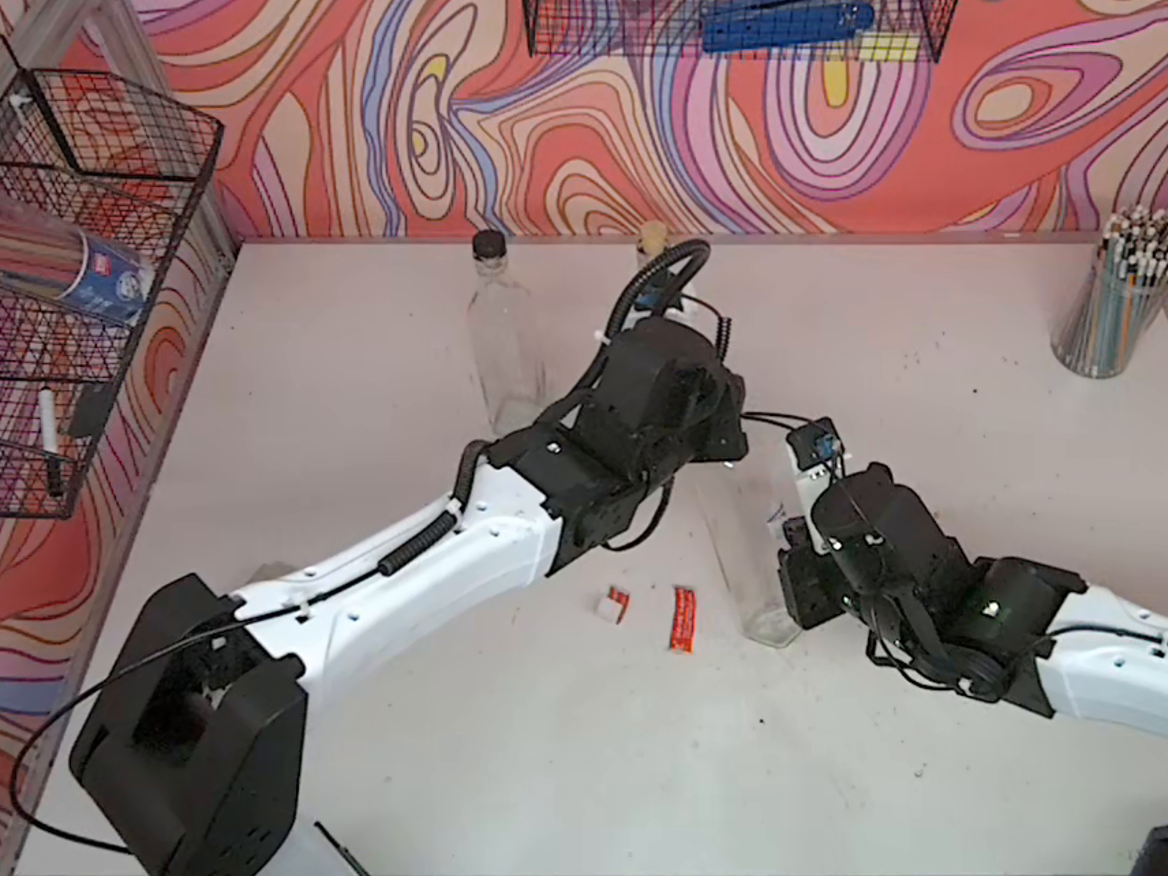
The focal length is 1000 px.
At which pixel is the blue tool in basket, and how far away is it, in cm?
(798, 17), 82.8 cm
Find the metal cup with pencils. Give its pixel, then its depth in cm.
(1137, 255), 97.0 cm
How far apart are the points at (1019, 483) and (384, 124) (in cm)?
79.5
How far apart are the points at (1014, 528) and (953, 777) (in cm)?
25.6
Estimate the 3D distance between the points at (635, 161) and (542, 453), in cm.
64.4
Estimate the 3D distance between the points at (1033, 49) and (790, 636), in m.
0.662
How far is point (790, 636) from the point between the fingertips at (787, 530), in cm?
11.2
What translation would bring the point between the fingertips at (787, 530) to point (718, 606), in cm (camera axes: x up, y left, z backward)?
-8.8, 5.3, -9.1
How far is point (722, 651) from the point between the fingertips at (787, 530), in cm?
14.8
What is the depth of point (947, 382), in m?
1.120
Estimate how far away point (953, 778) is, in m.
0.840
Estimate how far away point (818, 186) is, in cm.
121.9
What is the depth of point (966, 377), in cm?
110.6
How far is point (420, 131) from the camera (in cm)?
114.7
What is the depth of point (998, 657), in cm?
57.6
